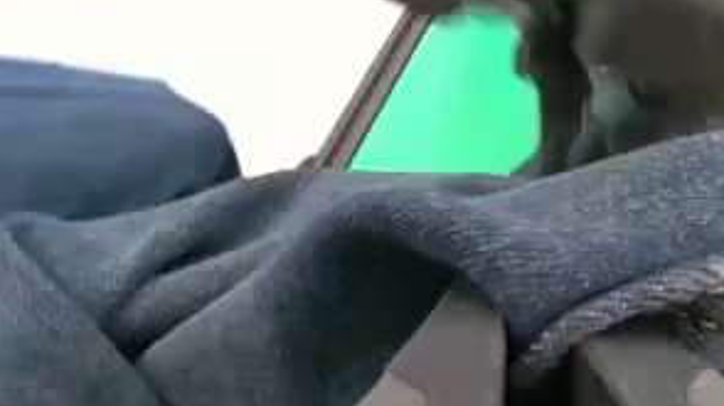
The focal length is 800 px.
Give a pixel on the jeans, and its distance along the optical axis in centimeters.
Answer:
[456, 266], 9.8 centimeters

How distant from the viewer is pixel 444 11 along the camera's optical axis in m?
0.280

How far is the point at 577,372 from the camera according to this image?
81 mm

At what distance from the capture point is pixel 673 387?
6.8 centimetres

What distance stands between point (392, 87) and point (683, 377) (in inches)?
17.74

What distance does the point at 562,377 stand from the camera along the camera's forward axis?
86 mm

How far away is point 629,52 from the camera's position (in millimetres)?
242

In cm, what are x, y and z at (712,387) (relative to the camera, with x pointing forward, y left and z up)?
(6.8, -3.1, -1.6)

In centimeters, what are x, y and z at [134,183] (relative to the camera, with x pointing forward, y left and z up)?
(67.5, 18.6, 1.7)

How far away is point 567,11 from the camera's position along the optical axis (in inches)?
10.45

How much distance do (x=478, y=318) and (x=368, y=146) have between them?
401mm

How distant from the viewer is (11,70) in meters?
0.664

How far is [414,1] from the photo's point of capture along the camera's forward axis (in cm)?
27.8
